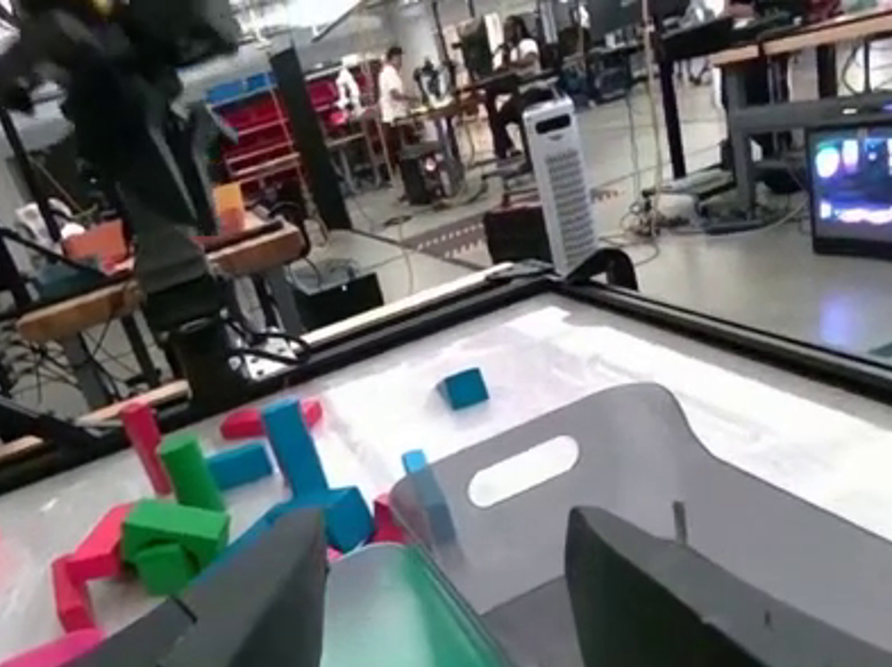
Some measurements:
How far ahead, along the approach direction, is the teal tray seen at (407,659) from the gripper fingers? 16 centimetres
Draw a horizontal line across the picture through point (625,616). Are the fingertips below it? no
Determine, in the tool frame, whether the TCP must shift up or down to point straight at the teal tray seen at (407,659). down
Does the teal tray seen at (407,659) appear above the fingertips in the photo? no
